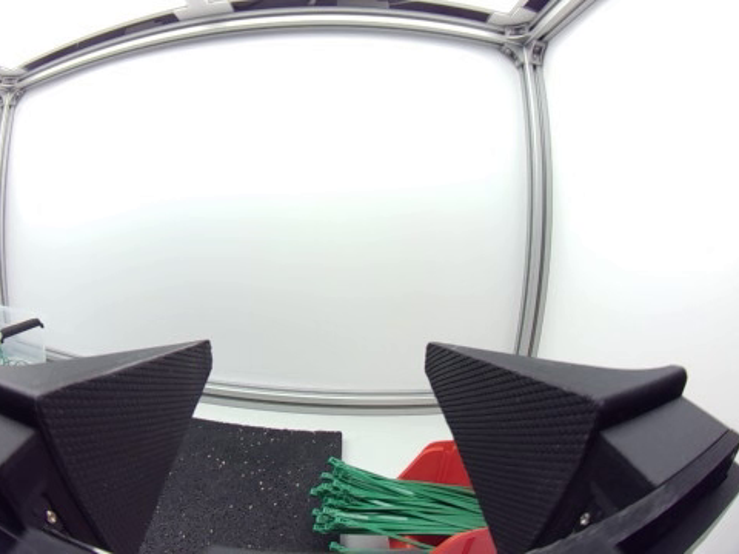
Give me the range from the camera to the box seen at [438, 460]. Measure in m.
0.353
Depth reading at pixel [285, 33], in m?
0.563
